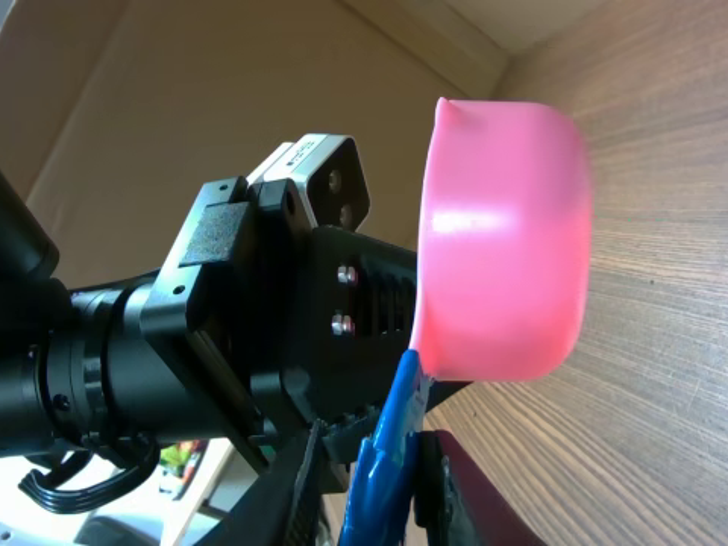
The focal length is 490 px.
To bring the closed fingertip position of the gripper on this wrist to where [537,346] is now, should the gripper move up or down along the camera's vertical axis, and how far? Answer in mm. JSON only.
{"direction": "up", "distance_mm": 18}

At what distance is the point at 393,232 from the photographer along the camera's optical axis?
904mm

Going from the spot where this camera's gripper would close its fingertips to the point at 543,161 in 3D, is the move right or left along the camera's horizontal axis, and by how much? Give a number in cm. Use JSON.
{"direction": "right", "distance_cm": 3.7}

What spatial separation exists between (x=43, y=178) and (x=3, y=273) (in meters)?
0.764

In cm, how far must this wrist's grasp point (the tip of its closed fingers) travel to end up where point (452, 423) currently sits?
43.2

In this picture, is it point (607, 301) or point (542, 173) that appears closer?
point (542, 173)

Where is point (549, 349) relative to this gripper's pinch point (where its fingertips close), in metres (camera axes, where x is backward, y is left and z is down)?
(-0.015, -0.040, -0.017)

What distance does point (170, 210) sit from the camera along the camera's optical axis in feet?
2.709

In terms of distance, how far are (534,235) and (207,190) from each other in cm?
10.5

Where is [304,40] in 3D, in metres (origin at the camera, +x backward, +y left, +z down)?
(-0.834, 0.101, -0.396)

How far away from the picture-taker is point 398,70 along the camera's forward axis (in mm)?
869

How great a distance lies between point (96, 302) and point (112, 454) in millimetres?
49

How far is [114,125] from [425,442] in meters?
0.857

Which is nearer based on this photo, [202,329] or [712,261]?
[202,329]

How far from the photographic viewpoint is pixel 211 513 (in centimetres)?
202.0

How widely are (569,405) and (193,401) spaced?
0.315 meters

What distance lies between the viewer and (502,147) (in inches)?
4.25

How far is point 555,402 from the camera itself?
0.388 m

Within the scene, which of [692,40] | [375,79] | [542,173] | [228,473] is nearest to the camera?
[542,173]

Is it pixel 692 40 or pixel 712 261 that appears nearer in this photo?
pixel 712 261

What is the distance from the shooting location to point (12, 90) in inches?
30.04

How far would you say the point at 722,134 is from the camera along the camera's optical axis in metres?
0.370

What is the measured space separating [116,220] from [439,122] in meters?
0.819

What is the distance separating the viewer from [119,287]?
0.572 feet

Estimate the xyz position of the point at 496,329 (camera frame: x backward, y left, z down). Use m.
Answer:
(-0.106, -0.029, 0.012)

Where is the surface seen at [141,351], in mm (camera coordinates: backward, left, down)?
(-150, 67, 24)

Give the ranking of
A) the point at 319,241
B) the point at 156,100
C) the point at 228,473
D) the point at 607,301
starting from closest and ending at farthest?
the point at 319,241 → the point at 607,301 → the point at 156,100 → the point at 228,473
